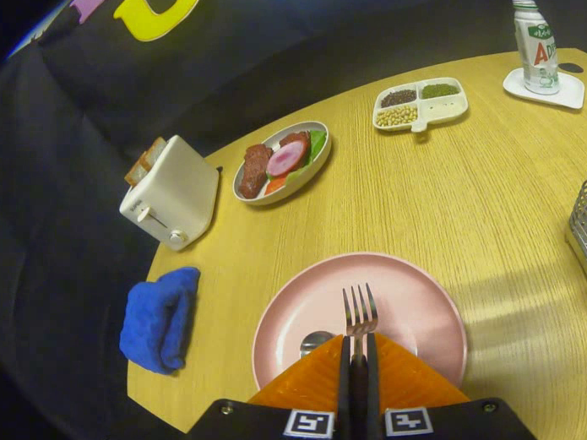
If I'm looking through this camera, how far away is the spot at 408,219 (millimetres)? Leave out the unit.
277
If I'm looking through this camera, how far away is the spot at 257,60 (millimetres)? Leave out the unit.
544
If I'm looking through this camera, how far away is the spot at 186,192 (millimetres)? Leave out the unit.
460
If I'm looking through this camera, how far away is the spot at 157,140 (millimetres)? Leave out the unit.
492
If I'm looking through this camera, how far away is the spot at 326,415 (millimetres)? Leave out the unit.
64
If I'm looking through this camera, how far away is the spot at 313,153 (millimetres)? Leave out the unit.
434
